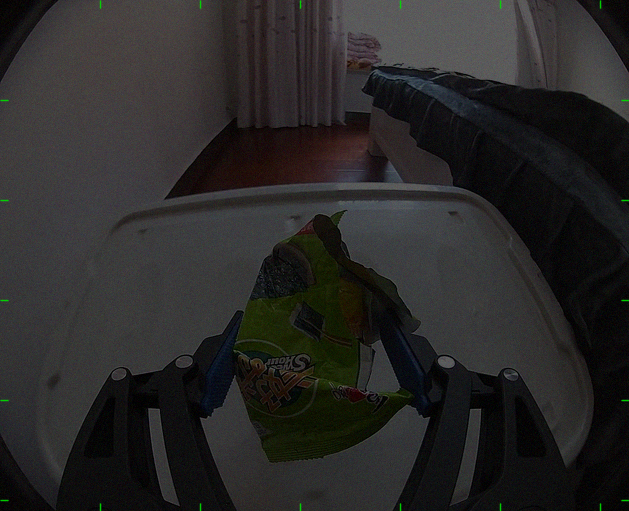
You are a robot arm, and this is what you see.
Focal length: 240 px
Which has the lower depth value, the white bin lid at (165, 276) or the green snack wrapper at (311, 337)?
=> The green snack wrapper.
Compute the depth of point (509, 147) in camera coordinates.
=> 273 mm.
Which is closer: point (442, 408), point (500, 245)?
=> Point (442, 408).
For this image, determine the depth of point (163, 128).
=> 739 mm.
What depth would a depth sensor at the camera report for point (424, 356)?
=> 78 mm.
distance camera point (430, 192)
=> 333 mm.
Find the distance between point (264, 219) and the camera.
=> 293 mm.
